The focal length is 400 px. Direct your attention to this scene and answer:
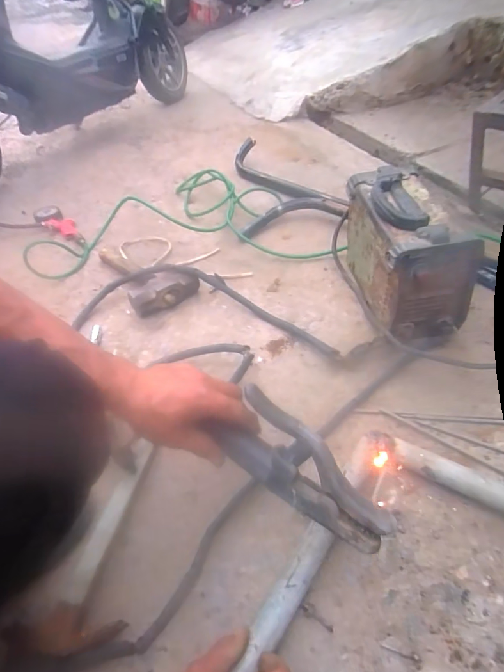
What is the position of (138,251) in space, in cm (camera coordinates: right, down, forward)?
(-29.6, -21.9, 103.9)

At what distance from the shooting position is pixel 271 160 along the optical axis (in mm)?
1383

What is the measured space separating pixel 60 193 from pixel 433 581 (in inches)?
58.86

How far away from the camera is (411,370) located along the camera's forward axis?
0.65 meters

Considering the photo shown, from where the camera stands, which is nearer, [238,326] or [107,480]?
[107,480]

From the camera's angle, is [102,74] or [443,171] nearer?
[443,171]

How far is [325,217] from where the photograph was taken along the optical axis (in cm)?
102.6

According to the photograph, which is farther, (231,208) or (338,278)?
(231,208)

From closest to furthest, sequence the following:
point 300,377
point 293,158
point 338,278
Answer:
point 300,377, point 338,278, point 293,158

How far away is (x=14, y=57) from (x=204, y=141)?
674mm

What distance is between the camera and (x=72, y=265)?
3.350 feet

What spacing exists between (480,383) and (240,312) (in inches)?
17.32

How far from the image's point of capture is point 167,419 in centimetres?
39.5

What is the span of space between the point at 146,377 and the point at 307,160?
3.738 ft

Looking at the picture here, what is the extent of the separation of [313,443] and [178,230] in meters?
0.83

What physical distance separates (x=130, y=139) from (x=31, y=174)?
1.427ft

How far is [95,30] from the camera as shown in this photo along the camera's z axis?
175.6cm

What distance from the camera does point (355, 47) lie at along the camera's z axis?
1929 mm

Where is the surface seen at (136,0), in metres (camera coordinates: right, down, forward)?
(-0.500, -1.450, 1.724)

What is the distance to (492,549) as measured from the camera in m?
0.47

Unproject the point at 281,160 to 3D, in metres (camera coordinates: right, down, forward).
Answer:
(0.103, -0.605, 1.373)

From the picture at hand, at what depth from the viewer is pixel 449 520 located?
49.4 cm

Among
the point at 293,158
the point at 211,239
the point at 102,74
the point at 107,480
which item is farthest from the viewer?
the point at 102,74
